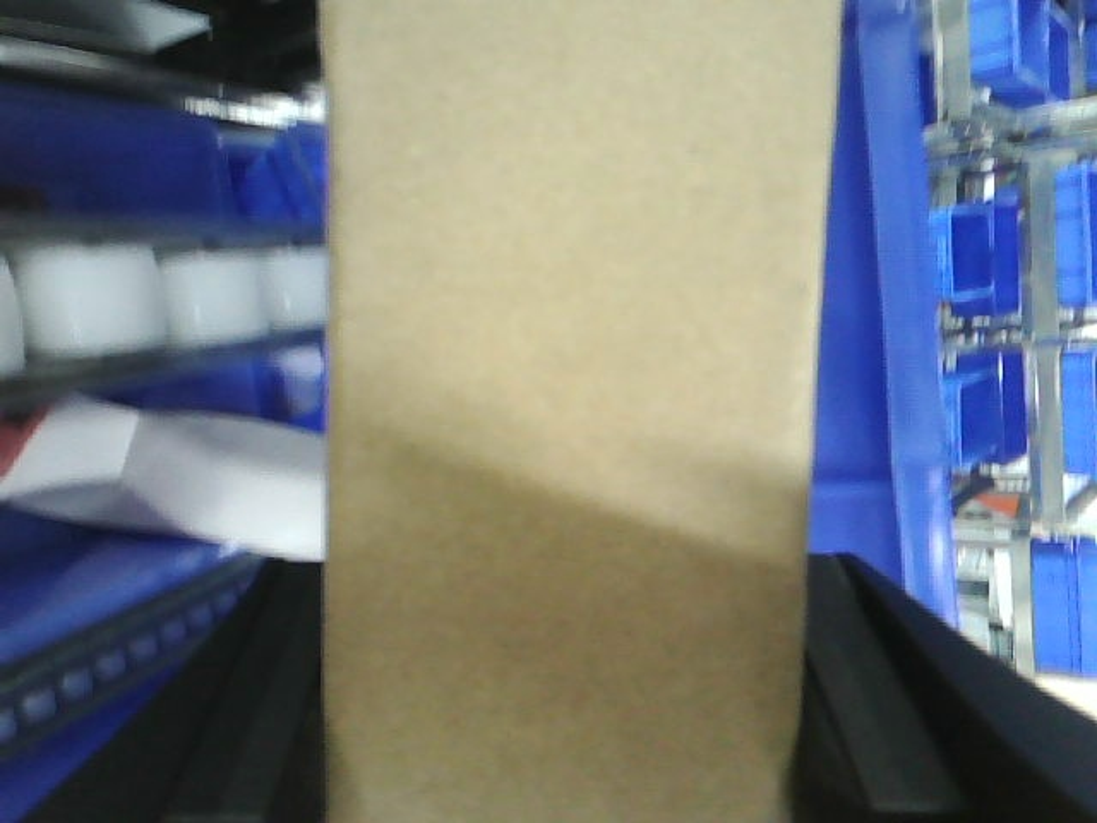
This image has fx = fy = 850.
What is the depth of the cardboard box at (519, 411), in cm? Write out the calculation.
Real span ≈ 4.8 cm
Edges: (329, 411), (813, 411)
Span in pixels = 813 − 329 = 484 px
Depth = focal length × real span / span in pixels = 850 × 4.8 / 484 = 8.4 cm
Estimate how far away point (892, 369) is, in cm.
29.5
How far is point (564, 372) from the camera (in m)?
0.084
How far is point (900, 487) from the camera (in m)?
0.299
